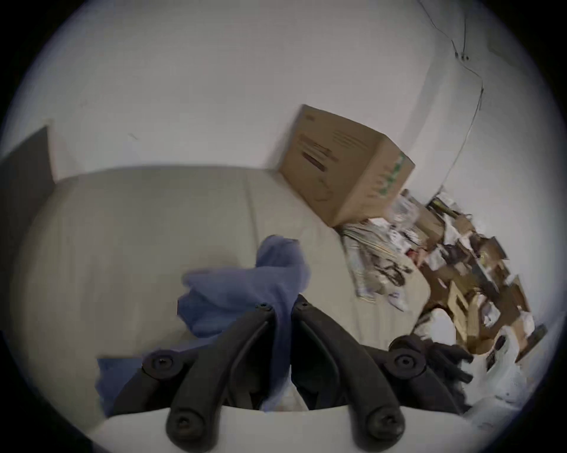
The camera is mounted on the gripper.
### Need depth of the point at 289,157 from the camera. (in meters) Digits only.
1.007

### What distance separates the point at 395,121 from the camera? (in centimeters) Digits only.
116.8

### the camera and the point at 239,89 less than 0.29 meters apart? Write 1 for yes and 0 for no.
0

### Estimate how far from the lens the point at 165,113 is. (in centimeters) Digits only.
54.2

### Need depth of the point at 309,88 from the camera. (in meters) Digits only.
0.783

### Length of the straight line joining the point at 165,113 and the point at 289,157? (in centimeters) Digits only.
76.1

